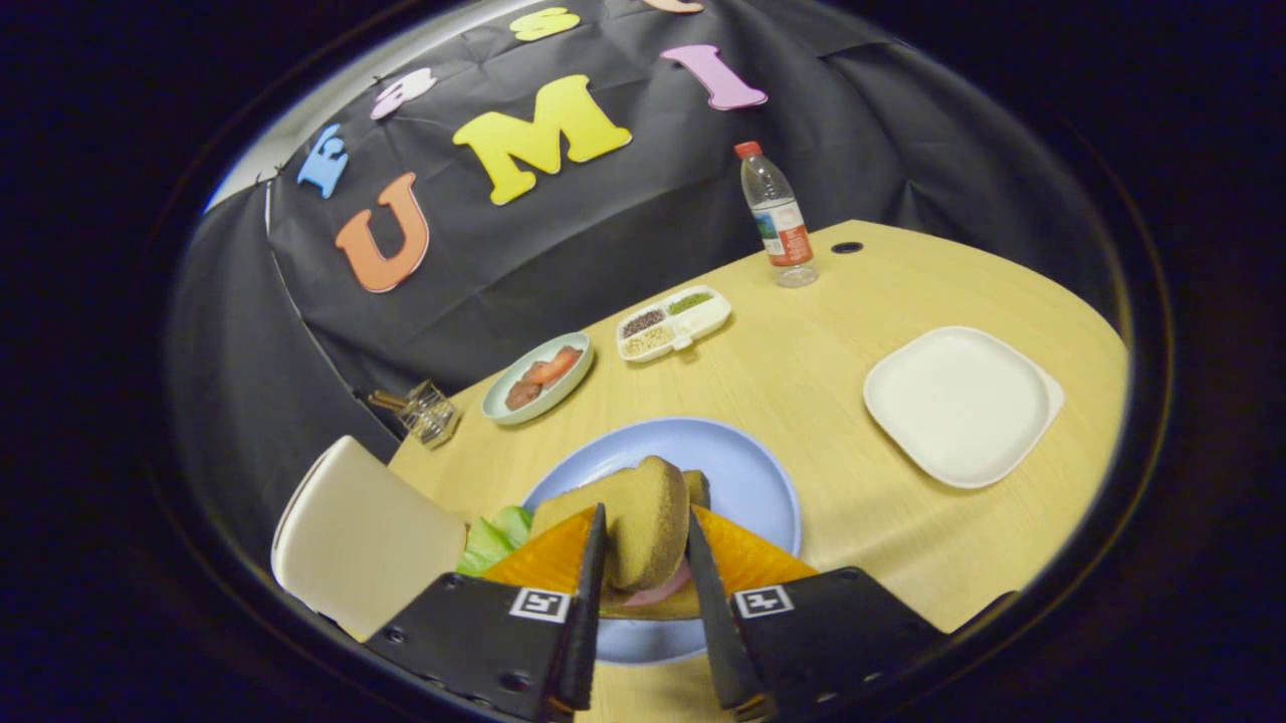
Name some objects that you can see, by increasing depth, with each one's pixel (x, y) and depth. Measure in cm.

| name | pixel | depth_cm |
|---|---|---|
| blue plate | [749, 488] | 18.2 |
| plastic water bottle | [776, 211] | 33.4 |
| white divided container | [674, 331] | 42.4 |
| sausage | [522, 393] | 46.0 |

